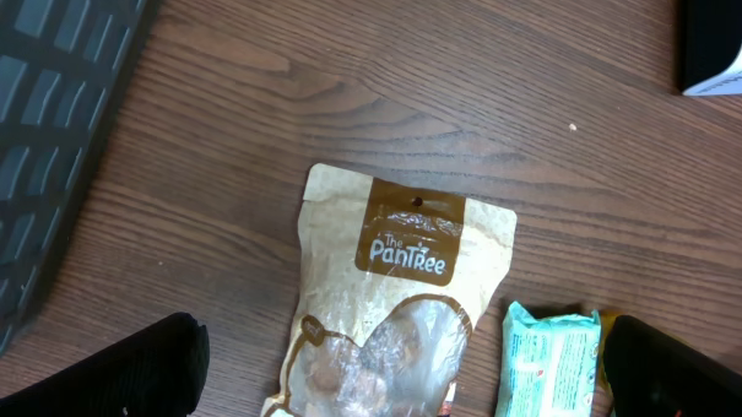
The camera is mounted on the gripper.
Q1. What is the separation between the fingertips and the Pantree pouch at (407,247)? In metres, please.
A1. 0.175 m

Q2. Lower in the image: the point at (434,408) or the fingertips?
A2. the point at (434,408)

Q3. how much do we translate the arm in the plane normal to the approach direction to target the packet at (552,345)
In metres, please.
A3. right: 0.116 m and down: 0.152 m

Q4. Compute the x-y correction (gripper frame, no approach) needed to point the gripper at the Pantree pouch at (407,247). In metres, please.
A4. right: 0.010 m and down: 0.077 m

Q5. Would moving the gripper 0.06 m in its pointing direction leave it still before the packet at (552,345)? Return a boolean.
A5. true

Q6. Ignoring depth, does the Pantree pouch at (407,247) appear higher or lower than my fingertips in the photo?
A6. higher

